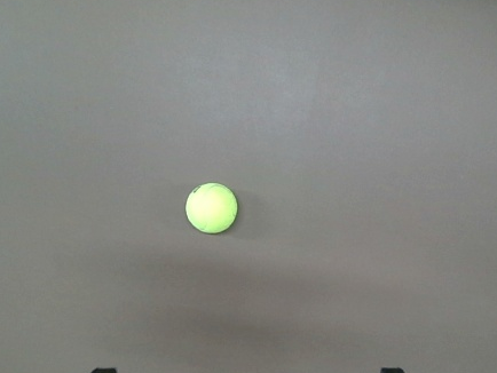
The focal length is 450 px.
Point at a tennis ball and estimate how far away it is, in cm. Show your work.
Location: (212, 201)
Endpoints: (186, 208), (237, 208)
Span in the image = 237 − 186 = 51 px
True span ≈ 6.6 cm
Distance = focal length × true span / span in the image = 450 × 6.6 / 51 = 58.2 cm
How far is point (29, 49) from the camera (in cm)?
59.0
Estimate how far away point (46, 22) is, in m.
0.586
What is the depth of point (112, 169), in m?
0.607
